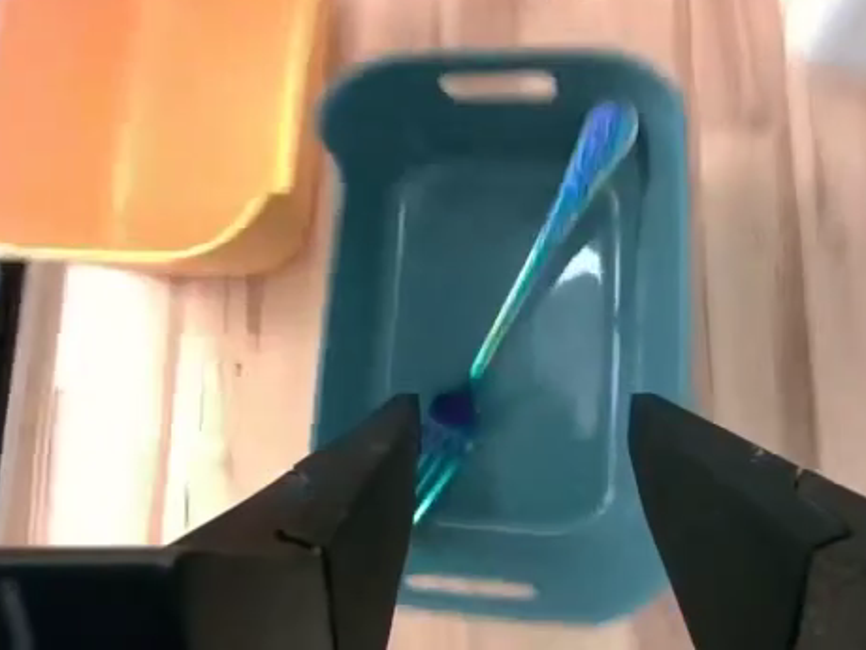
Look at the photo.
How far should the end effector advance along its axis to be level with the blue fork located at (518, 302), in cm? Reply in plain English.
18.4 cm along the approach axis.
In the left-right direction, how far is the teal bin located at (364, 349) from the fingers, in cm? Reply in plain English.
Roughly 6.4 cm to the left.
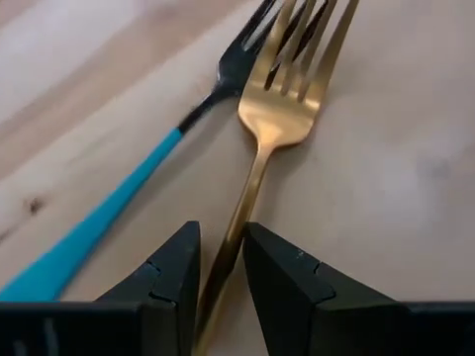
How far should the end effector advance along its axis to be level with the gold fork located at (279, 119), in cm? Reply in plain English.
0.6 cm along the approach axis.
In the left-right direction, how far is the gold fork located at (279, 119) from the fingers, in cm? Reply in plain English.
Roughly 1.6 cm to the right.
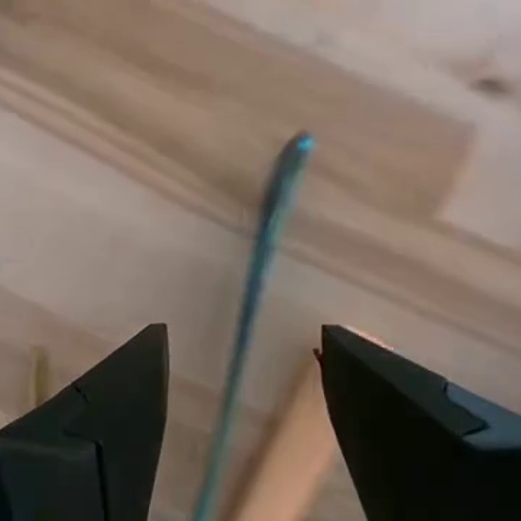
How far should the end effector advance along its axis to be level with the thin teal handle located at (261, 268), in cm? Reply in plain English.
4.5 cm along the approach axis.
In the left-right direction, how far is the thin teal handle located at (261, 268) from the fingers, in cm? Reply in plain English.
Roughly 0.7 cm to the right.
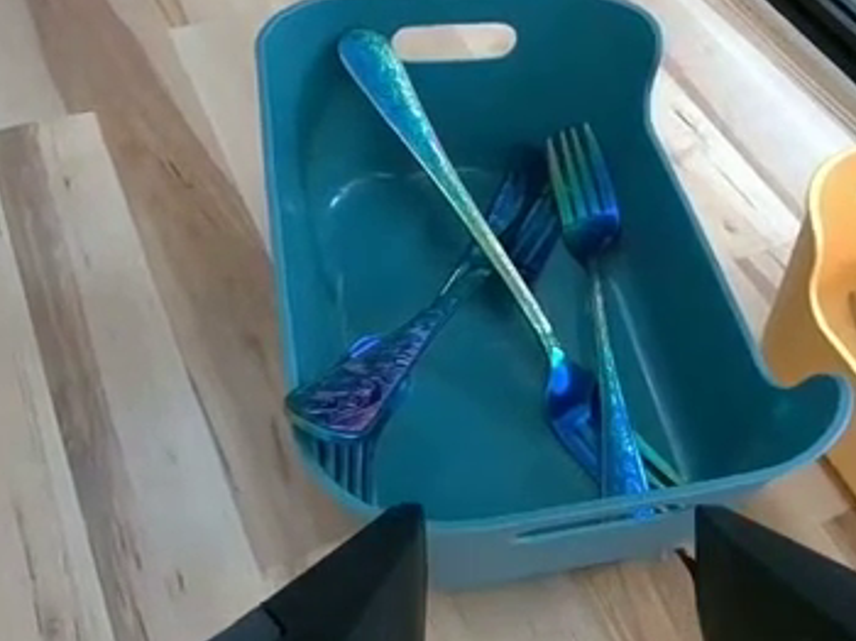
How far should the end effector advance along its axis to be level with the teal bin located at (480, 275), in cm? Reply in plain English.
17.5 cm along the approach axis.
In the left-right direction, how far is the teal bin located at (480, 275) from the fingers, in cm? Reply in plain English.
Roughly 1.6 cm to the left.
